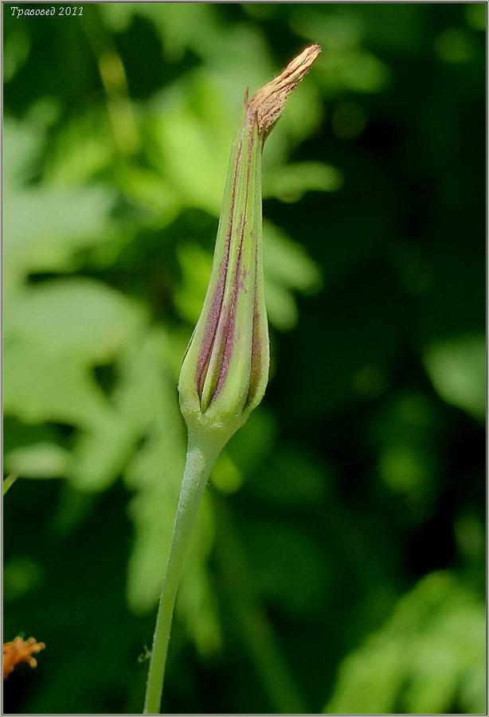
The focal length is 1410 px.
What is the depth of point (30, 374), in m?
0.26
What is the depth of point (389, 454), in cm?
38.3
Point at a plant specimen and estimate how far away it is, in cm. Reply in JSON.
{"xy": [225, 336], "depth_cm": 14.7}
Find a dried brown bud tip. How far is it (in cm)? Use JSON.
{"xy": [281, 88], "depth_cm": 14.2}
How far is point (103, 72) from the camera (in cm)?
32.3
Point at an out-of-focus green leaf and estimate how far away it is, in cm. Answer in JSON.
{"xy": [301, 180], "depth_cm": 29.6}
